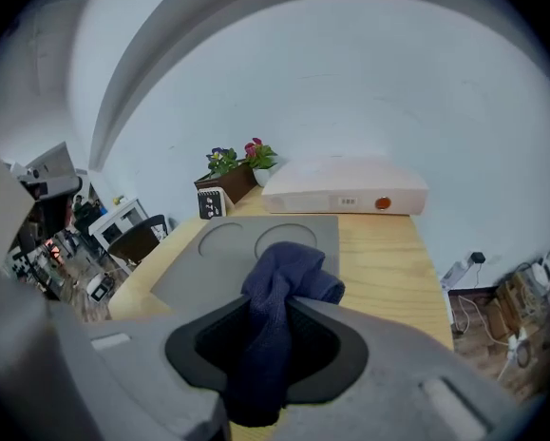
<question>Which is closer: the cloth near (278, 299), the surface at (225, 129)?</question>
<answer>The cloth near (278, 299)</answer>
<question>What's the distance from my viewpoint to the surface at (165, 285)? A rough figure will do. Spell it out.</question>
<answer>Six inches</answer>
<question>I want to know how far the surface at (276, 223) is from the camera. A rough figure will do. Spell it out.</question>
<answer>Nine inches</answer>
